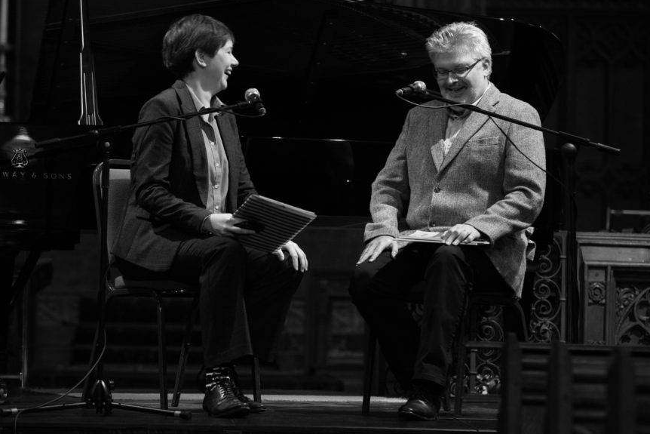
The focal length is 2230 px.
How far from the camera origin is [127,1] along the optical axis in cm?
868

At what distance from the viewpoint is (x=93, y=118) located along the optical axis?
7657 mm

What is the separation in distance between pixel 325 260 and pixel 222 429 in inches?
351

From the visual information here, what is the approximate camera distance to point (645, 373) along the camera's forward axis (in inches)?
148

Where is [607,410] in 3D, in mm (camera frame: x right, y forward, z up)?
(446, 3522, -306)

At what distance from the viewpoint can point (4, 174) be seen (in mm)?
7210

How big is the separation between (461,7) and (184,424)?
8.20 m

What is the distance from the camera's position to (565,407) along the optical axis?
378 cm

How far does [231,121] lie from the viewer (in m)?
6.79

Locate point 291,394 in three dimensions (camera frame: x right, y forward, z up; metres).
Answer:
(-0.13, 8.63, -0.69)

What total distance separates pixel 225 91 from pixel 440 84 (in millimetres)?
2546

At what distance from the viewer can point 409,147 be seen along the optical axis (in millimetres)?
6791

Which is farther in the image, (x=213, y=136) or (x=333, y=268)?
(x=333, y=268)

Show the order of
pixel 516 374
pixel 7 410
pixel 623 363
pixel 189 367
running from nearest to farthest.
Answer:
1. pixel 623 363
2. pixel 516 374
3. pixel 7 410
4. pixel 189 367

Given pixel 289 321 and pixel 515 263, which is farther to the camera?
pixel 289 321

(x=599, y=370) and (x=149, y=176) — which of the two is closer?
(x=599, y=370)

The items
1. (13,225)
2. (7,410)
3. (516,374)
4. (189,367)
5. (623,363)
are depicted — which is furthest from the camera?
(189,367)

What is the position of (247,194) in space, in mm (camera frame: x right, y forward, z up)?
(-237, 6826, 69)

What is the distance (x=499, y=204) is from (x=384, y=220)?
1.41 feet

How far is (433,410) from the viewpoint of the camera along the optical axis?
595cm

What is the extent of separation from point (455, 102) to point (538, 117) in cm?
46

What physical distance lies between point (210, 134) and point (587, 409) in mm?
2790

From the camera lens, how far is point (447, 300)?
6.01 meters
